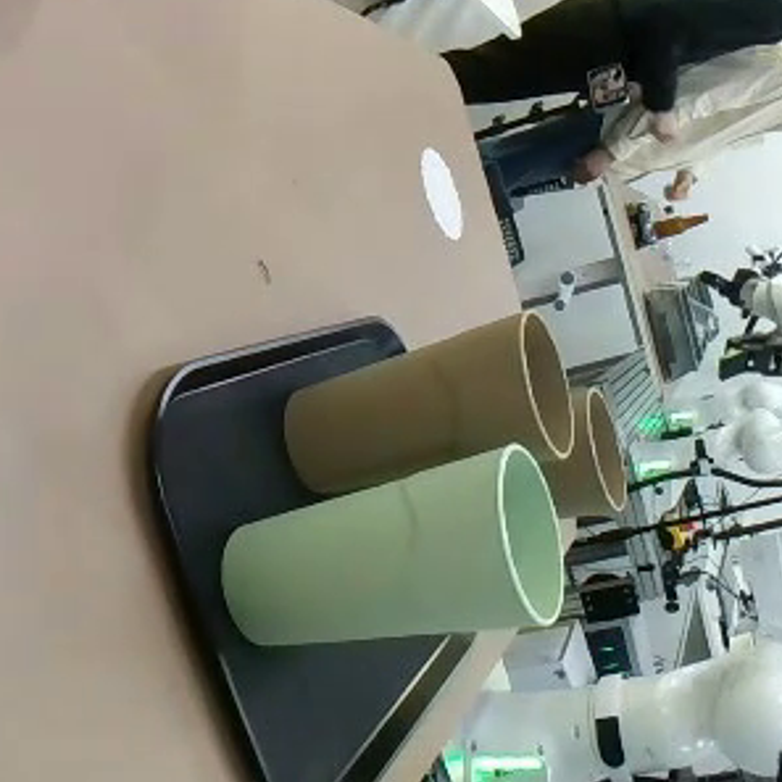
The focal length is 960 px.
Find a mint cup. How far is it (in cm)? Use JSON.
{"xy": [401, 575], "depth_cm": 41.3}
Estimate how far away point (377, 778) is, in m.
0.55
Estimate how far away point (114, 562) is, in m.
0.39
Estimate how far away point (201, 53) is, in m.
0.55
